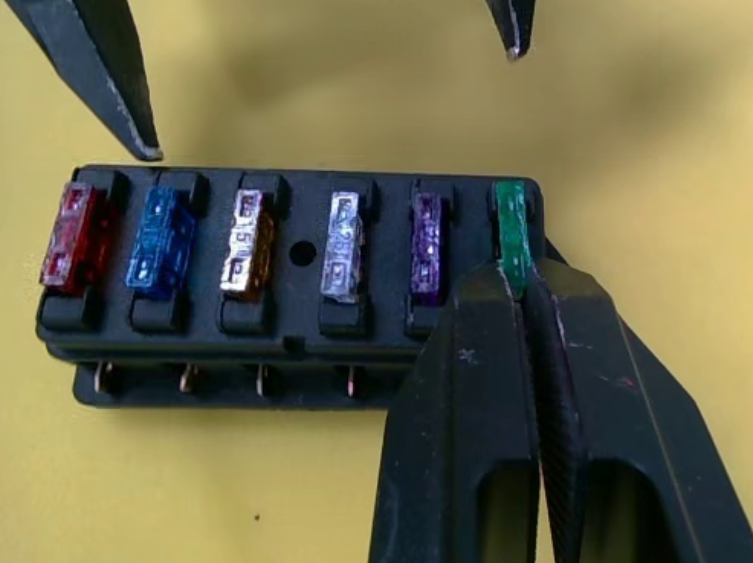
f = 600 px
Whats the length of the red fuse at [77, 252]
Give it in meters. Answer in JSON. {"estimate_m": 0.020}
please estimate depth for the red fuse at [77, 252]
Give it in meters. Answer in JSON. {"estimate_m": 0.106}
